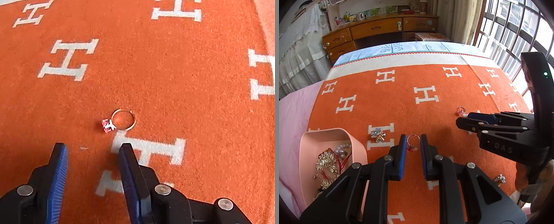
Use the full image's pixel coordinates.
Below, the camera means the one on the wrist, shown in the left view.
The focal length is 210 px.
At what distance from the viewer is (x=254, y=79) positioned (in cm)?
13.9

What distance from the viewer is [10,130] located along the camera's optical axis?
0.153 m

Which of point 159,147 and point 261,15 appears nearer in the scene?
point 159,147

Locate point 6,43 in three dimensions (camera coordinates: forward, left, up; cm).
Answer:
(20.4, 15.2, 8.1)

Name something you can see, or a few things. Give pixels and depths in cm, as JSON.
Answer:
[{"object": "pink stone", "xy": [120, 121], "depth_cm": 14.2}, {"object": "orange blanket", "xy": [186, 76], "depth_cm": 14.9}]

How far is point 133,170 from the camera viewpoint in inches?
3.78

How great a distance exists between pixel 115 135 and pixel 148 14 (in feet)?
0.381

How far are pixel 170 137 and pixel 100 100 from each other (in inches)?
2.26

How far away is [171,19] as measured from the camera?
0.174m

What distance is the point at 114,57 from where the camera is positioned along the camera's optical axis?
166 millimetres

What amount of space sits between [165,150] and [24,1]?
274 millimetres

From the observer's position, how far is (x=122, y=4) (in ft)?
0.635

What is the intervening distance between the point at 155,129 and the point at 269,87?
0.092 metres

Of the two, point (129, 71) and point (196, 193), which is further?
point (129, 71)

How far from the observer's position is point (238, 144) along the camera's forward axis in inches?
4.87

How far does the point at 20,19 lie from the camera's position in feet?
0.719

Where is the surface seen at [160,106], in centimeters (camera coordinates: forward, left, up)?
(14.3, -1.6, 0.4)

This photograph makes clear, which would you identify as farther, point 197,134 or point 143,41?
point 143,41
